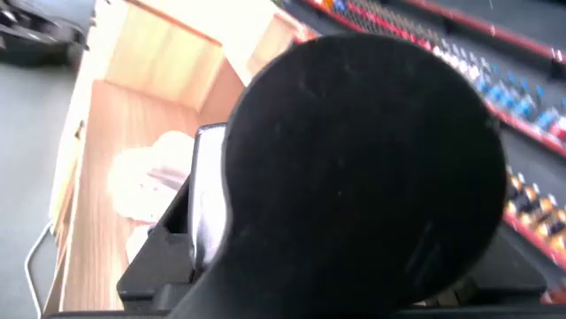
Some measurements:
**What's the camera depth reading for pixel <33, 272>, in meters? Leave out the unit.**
1.009

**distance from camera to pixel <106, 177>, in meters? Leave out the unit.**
0.598

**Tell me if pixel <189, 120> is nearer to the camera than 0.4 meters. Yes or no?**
No.

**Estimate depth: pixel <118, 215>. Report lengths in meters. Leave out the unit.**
0.542

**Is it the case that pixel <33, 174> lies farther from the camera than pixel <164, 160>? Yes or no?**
Yes.

